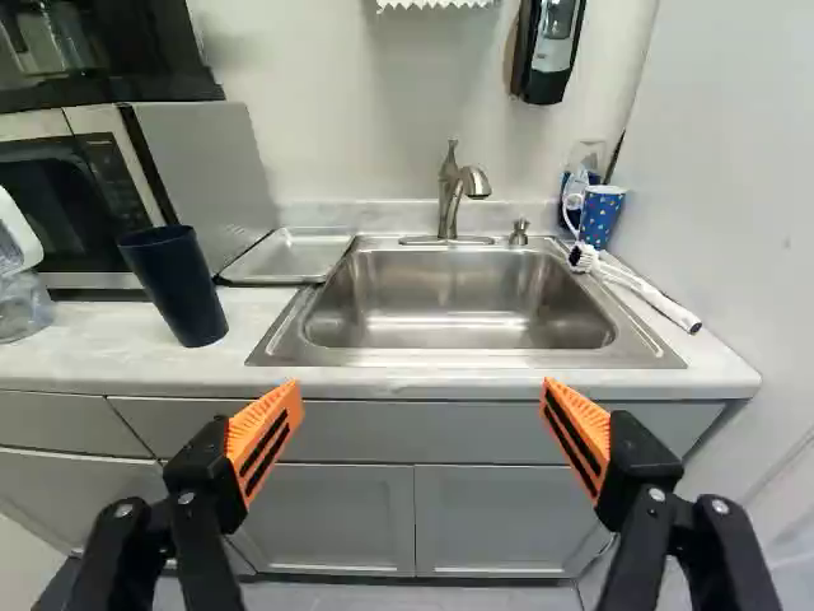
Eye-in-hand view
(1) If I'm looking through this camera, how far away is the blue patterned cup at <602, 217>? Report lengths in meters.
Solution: 0.715 meters
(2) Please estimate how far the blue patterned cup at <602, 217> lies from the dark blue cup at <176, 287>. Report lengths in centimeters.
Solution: 84.9 centimeters
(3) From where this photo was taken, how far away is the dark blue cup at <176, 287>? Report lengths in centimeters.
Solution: 41.0 centimeters
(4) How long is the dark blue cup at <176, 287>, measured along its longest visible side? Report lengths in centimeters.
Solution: 18.1 centimeters
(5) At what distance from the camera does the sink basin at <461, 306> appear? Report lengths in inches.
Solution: 33.7 inches
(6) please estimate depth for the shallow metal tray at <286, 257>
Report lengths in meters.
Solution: 0.746 meters
